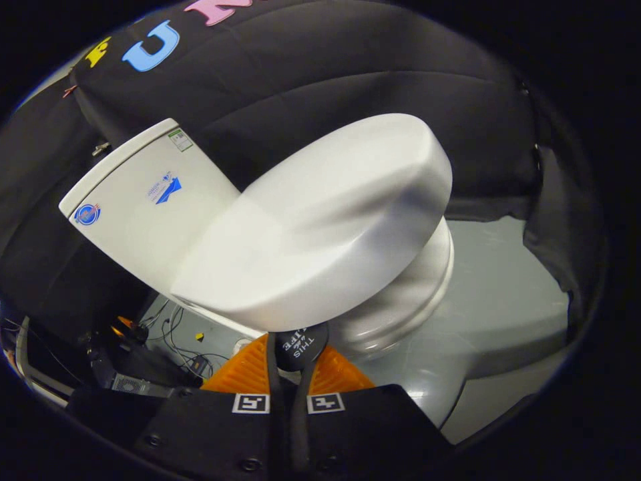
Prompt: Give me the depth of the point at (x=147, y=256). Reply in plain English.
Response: The point at (x=147, y=256) sits about 314 mm away.

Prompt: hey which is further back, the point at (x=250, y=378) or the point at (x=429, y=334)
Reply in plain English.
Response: The point at (x=429, y=334) sits farther back.

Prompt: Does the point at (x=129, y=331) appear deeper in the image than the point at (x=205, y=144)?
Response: Yes.

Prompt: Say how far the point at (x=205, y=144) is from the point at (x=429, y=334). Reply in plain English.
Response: Around 938 mm.

